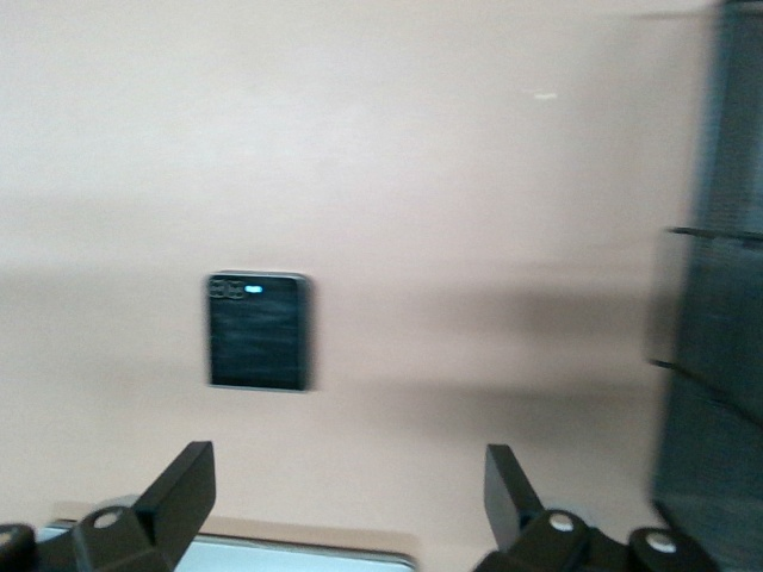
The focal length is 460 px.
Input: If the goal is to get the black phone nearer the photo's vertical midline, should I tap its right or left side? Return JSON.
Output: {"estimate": "left"}
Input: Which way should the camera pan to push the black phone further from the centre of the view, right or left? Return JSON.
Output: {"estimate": "right"}
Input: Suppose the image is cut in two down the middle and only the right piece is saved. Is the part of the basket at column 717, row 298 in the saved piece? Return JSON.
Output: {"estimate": "yes"}
